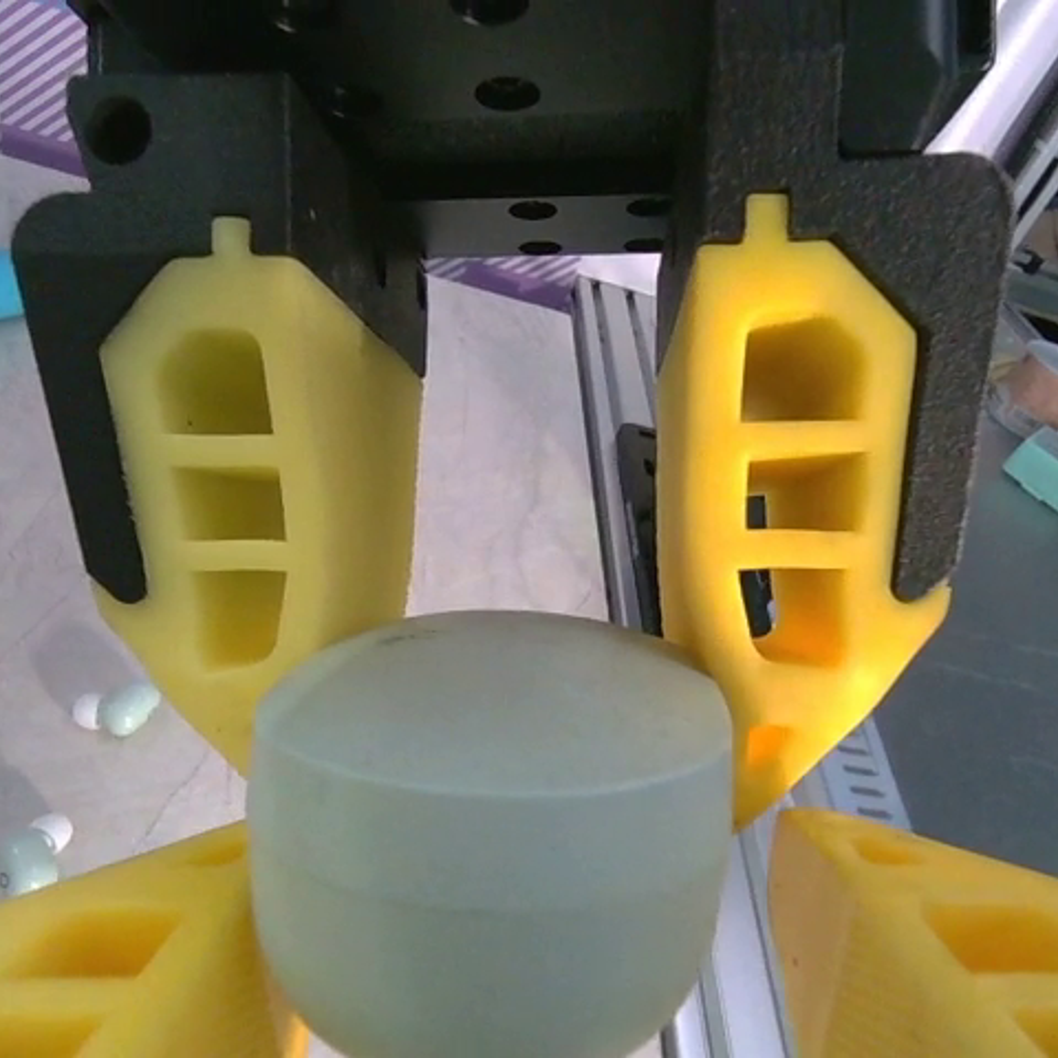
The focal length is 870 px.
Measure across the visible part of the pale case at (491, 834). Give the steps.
Real size ≈ 3.6 cm
Opposite edges: (252, 834), (730, 834)
Apparent size = 730 - 252 = 478 px
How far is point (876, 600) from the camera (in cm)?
8.2
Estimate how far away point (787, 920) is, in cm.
8.7
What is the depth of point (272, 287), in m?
0.076
